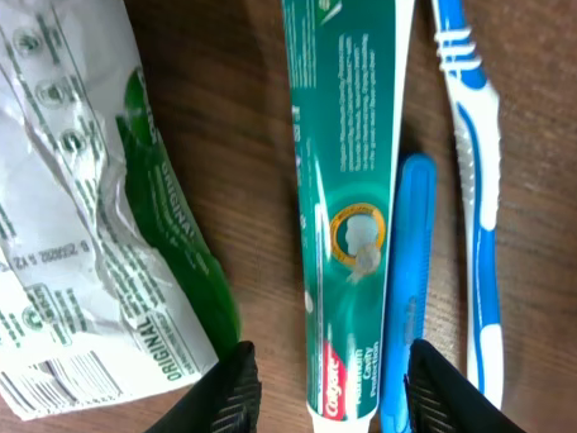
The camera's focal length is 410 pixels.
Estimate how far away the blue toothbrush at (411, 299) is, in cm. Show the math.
Real span ~ 1.0 cm
Endpoints: (388, 297), (426, 301)
Apparent span = sqrt((426 - 388)**2 + (301 - 297)**2) = 38 px
Distance = focal length * real span / apparent span = 410 * 1.0 / 38 = 10.8 cm
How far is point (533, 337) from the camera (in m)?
0.137
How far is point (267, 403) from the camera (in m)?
0.139
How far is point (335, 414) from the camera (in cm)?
11.4
